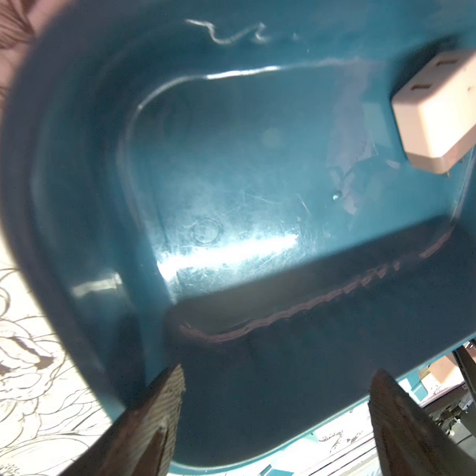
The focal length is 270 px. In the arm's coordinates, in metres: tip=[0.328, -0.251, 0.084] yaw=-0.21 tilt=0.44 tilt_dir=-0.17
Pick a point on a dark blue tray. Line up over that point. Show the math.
Dark blue tray: pixel (233, 235)
Spot straight below the gripper: (227, 280)
Offset right in the image ≈ 0.005 m
Offset up in the image ≈ 0.027 m
Image right, in the arm's axes = (cos(yaw), sin(yaw)) = (cos(-0.21), sin(-0.21)) = (0.978, -0.208)
Image up, in the arm's axes = (-sin(yaw), cos(yaw)) = (0.208, 0.978)
Move = offset right × image right + offset up × image up = 0.005 × (0.978, -0.208) + 0.027 × (0.208, 0.978) = (0.011, 0.025) m
New position = tip + move = (0.328, -0.251) + (0.011, 0.025) = (0.339, -0.226) m
Distance to move = √(0.011² + 0.025²) = 0.027 m
Lined up before the move (within 0.02 m)? 0.027 ≥ 0.02, so no
